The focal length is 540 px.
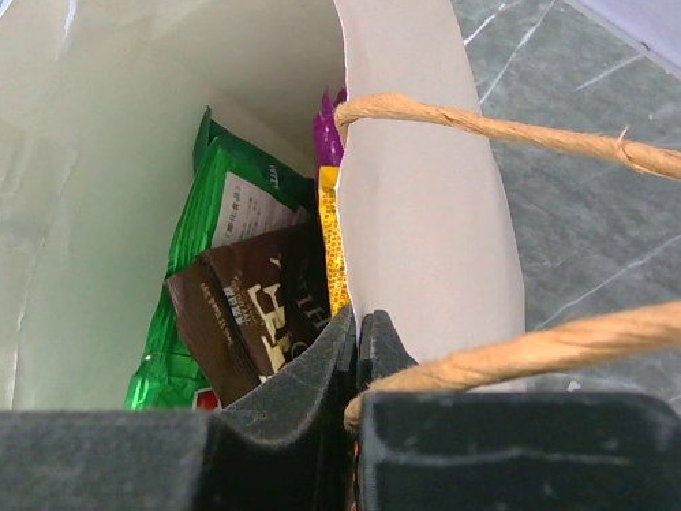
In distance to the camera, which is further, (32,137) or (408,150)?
(32,137)

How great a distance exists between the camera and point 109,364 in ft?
0.954

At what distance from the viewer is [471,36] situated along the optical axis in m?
0.474

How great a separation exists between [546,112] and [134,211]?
0.336m

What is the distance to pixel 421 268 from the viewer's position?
0.186m

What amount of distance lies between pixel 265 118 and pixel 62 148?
12.2 centimetres

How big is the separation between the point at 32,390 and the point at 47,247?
66 millimetres

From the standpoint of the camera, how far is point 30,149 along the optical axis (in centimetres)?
24.6

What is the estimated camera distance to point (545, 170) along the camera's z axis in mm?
433

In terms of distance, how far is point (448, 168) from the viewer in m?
0.216

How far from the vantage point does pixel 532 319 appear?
1.343 ft

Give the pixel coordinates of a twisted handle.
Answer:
(557, 142)

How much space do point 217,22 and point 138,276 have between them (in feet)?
0.457

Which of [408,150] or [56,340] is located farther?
[56,340]

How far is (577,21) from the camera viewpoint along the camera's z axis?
0.454m

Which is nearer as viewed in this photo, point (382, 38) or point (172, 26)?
point (382, 38)

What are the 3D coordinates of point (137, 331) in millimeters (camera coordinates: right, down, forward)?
(-110, 41, 301)

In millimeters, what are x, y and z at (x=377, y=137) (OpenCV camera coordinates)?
(12, -38, 172)
